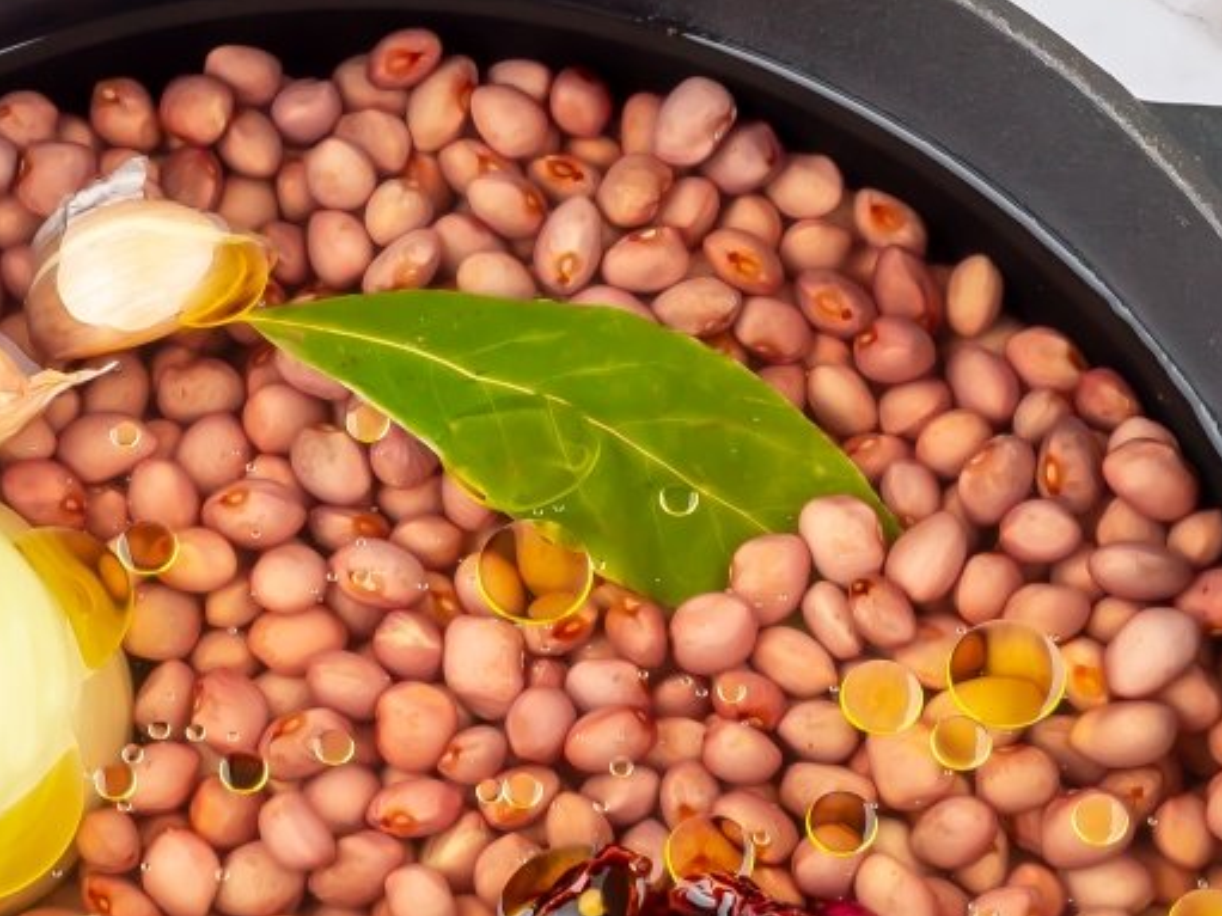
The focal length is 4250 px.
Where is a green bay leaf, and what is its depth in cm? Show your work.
Position in the image: (582, 426)
Edge pixels: (261, 312), (893, 522)
Size in pixels = √((893 - 261)² + (522 - 312)²) = 666 px
Physical size ≈ 8.5 cm
Depth = focal length · physical size / size in pixels = 4250 · 8.5 / 666 = 54.2 cm
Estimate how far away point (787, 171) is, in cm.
55.8
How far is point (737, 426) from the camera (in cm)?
54.2
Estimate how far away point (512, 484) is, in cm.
53.8
